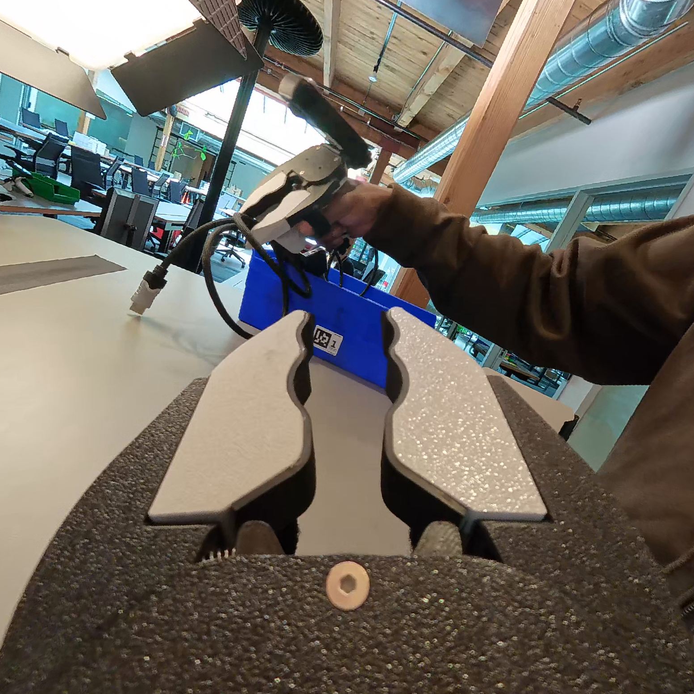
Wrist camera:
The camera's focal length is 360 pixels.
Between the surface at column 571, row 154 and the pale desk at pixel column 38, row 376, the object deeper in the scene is the surface at column 571, row 154.
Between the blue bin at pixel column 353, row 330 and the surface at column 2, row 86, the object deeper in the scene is the surface at column 2, row 86.
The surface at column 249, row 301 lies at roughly 49 cm from the camera.
